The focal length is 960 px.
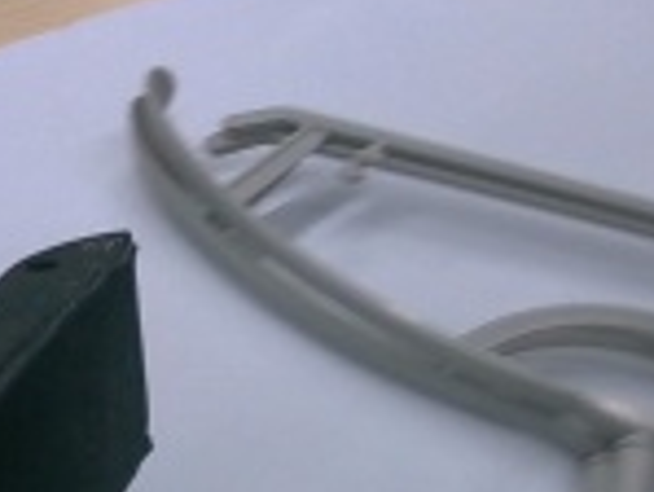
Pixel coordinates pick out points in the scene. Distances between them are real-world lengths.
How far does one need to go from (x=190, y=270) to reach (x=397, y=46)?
178 millimetres

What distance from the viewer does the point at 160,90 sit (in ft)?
1.26

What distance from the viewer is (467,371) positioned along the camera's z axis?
0.30 meters

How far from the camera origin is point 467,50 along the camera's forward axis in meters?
0.46

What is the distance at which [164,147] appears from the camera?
36.0 centimetres

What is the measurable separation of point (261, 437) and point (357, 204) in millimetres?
115

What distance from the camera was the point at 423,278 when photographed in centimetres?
34.6

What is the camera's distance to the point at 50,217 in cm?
37.1

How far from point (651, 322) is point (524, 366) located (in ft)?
0.15

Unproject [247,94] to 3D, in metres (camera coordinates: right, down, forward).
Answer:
(-0.035, -0.068, 0.433)

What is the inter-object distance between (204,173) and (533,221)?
0.420 ft

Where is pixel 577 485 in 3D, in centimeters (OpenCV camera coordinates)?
(7.5, 7.1, 28.0)

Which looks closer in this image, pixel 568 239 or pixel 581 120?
pixel 568 239

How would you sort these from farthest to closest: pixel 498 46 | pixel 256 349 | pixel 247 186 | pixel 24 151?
pixel 498 46 → pixel 24 151 → pixel 247 186 → pixel 256 349

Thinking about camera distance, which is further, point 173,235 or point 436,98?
point 436,98

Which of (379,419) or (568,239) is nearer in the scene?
(379,419)

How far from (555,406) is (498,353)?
29mm

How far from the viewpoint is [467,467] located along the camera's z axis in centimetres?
28.5

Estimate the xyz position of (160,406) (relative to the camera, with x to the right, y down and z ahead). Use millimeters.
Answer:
(-51, 50, 304)

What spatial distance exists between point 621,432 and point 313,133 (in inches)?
6.30

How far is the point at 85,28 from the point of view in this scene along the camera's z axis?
0.48 metres

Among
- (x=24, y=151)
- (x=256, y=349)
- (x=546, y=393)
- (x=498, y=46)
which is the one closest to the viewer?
(x=546, y=393)

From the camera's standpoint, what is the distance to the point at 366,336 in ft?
1.03
